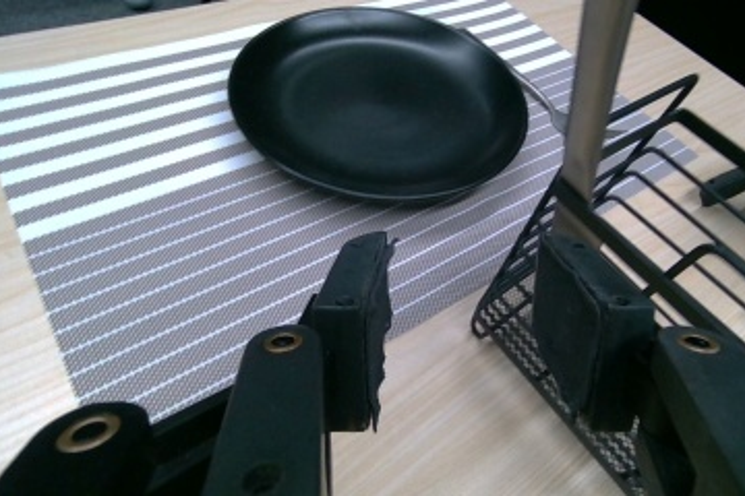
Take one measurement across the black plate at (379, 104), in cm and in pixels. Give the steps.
True size ~ 20.4 cm
Edge pixels: (230, 105), (524, 105)
Size in pixels = 524 - 230 = 294 px
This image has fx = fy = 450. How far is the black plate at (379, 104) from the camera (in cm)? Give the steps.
Distance from the camera = focal length * true size / size in pixels = 450 * 20.4 / 294 = 31.2 cm
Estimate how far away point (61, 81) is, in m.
0.31
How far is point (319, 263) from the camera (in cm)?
26.1
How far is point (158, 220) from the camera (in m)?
0.26
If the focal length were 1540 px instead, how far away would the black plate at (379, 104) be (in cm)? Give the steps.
Distance from the camera = focal length * true size / size in pixels = 1540 * 20.4 / 294 = 106.9 cm
